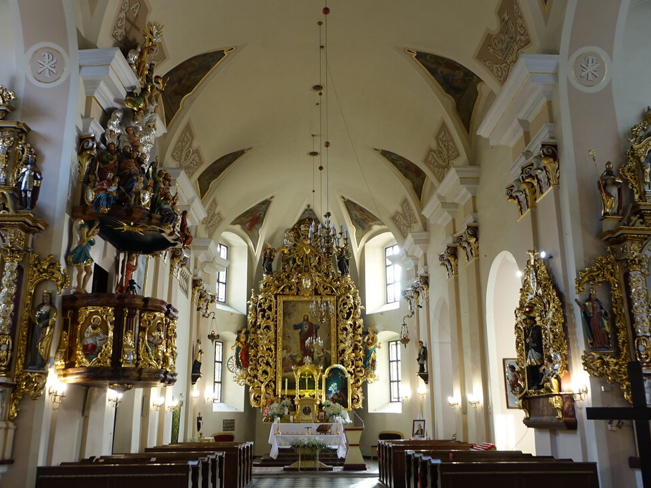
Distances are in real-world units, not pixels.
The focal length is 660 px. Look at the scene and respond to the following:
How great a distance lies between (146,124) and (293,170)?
9.21m

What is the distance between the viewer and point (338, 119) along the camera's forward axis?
49.0 ft

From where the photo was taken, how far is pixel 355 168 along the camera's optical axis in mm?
17487

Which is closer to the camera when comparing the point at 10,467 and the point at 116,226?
the point at 10,467

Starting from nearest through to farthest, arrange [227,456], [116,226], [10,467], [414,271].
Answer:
[10,467] < [116,226] < [227,456] < [414,271]

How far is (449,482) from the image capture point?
625 cm

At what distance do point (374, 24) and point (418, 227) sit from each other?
6.70 metres

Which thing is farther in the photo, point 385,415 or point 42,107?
point 385,415

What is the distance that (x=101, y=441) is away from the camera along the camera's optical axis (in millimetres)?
8636

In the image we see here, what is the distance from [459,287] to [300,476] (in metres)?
5.16

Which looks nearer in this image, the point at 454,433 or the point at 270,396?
the point at 454,433

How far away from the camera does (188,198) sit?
13.5 meters

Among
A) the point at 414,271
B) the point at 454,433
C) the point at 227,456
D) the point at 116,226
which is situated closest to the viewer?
the point at 116,226

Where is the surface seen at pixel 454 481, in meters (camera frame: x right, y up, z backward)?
(1.22, -2.25, -6.24)

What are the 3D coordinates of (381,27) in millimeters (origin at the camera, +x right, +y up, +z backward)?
(952, 3673, -11117)

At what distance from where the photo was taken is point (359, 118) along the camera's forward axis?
1459 centimetres

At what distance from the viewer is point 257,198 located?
1910cm

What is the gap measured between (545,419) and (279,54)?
772cm

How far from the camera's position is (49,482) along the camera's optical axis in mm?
6240

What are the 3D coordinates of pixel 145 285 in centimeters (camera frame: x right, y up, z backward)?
(-305, -70, -1108)

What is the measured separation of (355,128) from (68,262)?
29.0ft

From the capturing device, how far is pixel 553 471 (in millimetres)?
6535

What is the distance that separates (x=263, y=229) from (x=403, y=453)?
11.7 metres
